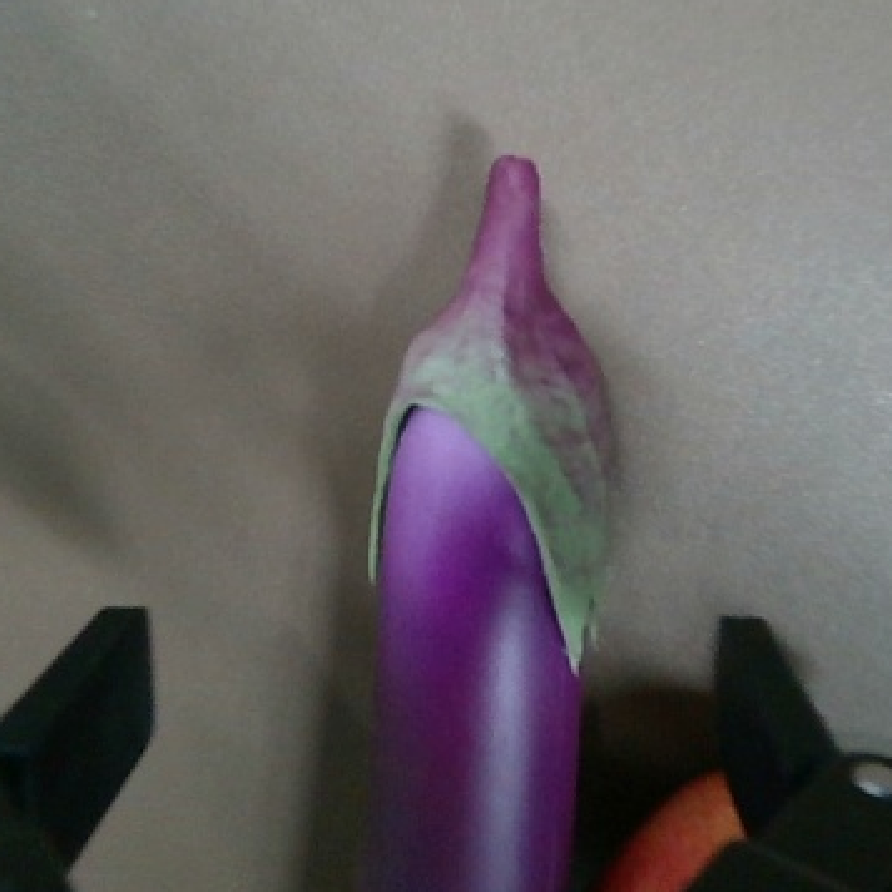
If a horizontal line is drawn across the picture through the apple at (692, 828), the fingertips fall above it.
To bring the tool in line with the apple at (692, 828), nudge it right.
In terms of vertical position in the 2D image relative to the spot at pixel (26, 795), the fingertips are further up.
